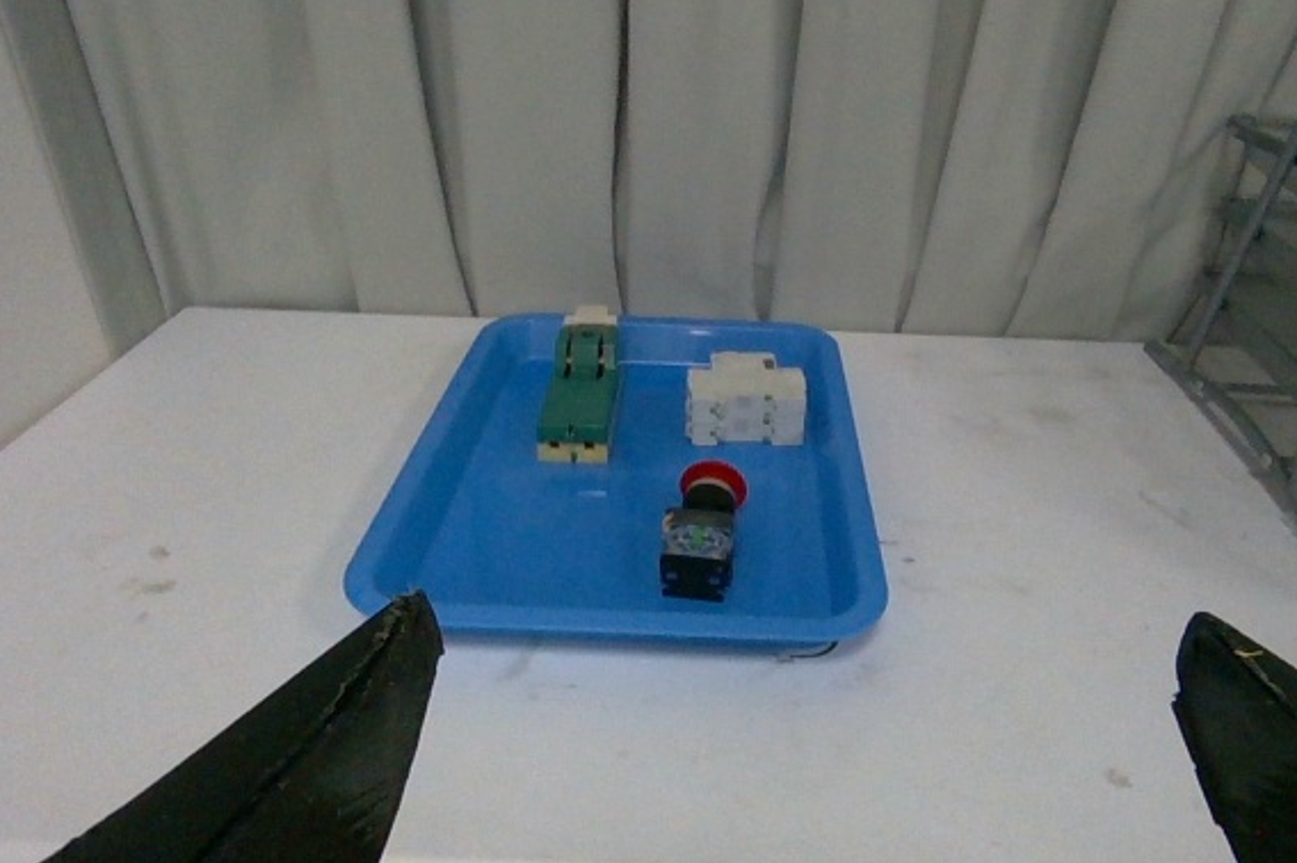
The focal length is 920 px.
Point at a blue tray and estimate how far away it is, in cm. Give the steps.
Location: (524, 546)
Opposite edges: (403, 468), (866, 489)
Apparent span = sqrt((866 - 403)^2 + (489 - 468)^2) = 463 px
Real span ≈ 26.0 cm
Distance from the camera = focal length * real span / apparent span = 920 * 26.0 / 463 = 51.7 cm
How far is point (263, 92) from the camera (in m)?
0.634
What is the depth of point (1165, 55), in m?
0.593
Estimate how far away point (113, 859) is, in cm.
6.2
